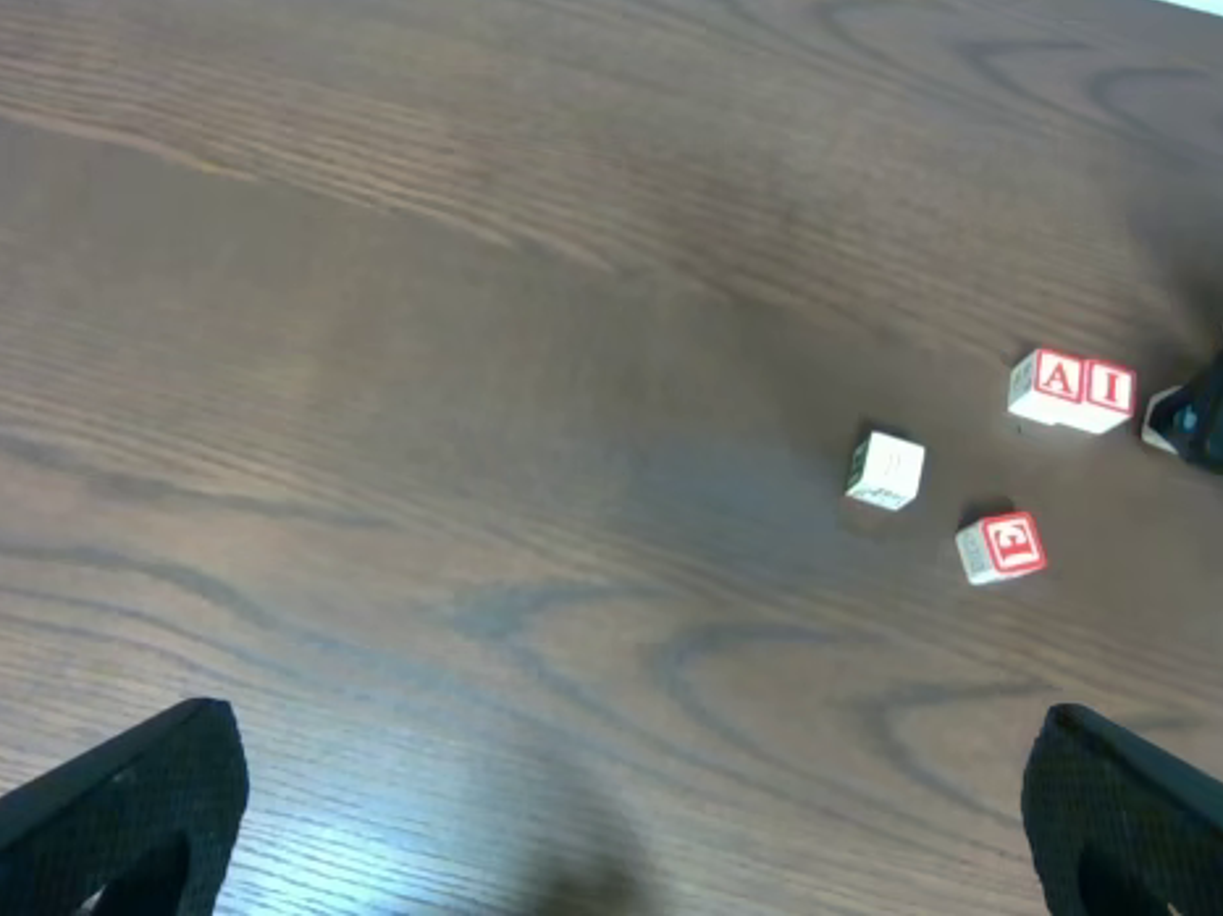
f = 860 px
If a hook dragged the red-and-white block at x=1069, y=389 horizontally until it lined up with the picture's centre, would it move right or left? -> left
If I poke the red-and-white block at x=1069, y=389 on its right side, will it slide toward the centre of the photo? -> yes
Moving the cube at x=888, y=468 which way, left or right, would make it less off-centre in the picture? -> left
